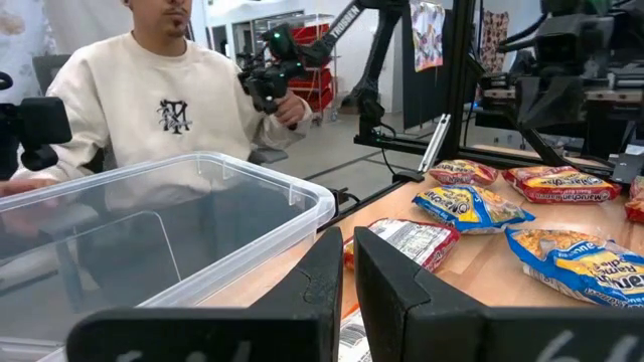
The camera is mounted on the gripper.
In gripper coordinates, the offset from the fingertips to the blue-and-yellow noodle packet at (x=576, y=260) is 25 cm right, 14 cm down and 19 cm forward.
